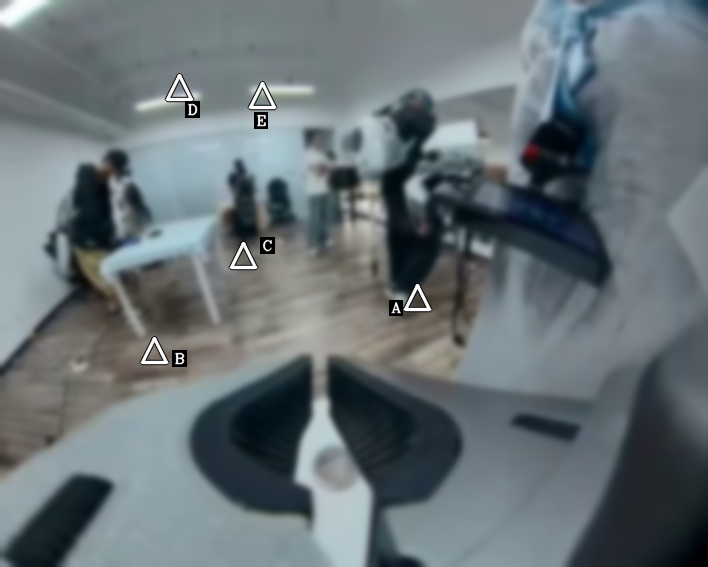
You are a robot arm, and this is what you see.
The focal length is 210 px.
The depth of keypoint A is 1.93 m.
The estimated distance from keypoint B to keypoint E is 5.19 m.
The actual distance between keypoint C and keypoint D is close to 3.98 m.
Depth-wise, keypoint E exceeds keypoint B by 2.08 m.
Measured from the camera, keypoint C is 2.84 m away.
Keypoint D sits 2.20 m from the camera.
